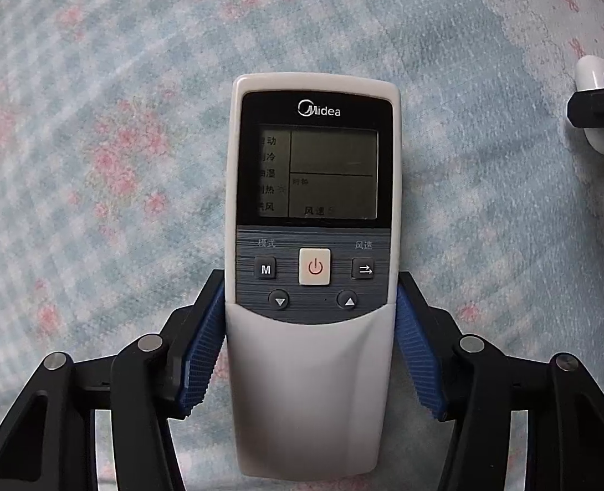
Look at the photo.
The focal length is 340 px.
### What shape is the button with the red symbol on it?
Roughly square

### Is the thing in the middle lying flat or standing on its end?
Lying flat

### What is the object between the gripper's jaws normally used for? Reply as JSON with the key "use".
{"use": "controlling an air conditioner from a distance"}

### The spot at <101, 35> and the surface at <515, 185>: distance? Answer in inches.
Roughly 8.7 inches in a straight line.

